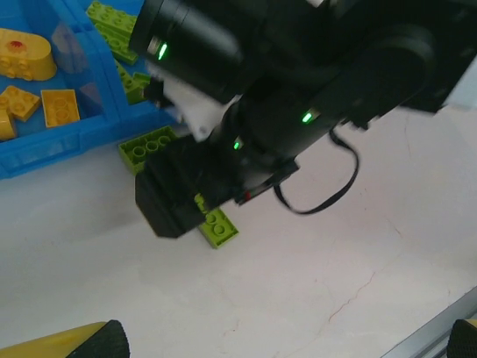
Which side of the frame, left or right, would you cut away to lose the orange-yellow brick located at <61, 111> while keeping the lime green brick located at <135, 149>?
left

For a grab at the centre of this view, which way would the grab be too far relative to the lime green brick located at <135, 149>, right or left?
right

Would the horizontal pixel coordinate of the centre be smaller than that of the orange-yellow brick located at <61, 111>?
no

